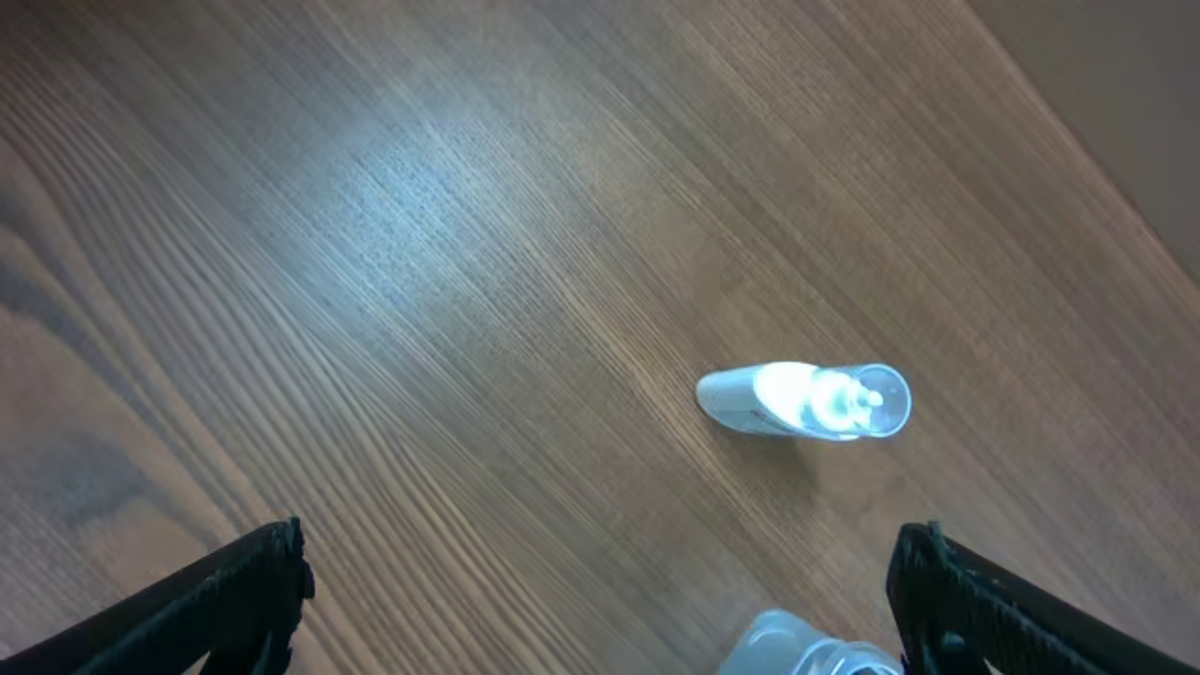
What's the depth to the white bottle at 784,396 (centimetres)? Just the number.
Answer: 28.3
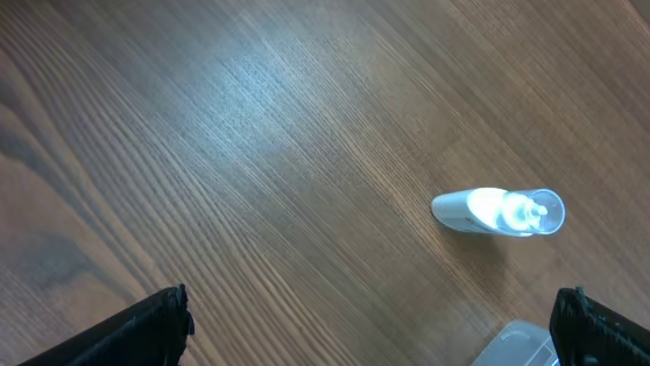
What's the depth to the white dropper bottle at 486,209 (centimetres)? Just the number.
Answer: 28.2
